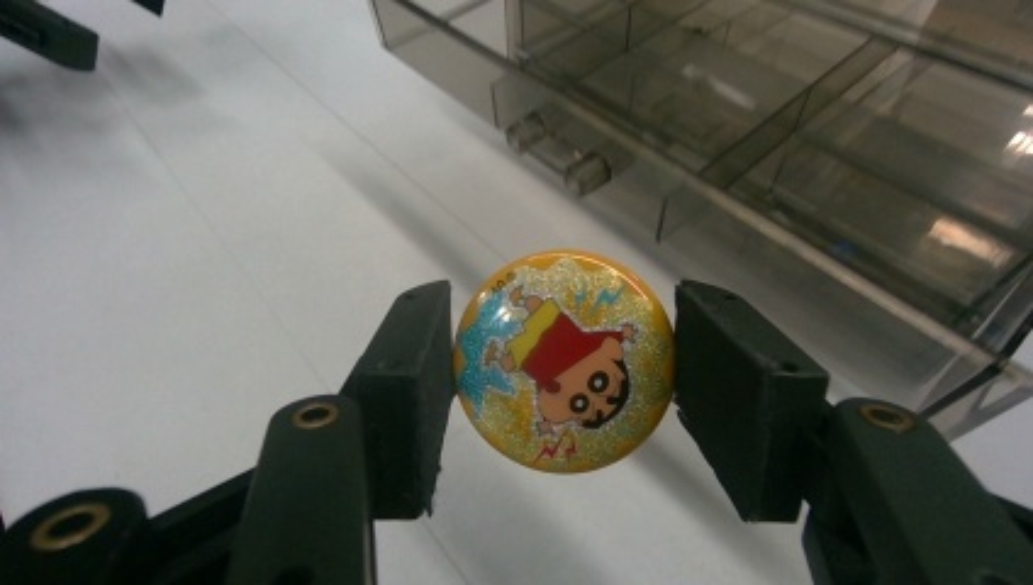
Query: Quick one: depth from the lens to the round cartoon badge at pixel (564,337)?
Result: 8.6 cm
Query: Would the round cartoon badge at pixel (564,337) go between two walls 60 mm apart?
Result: yep
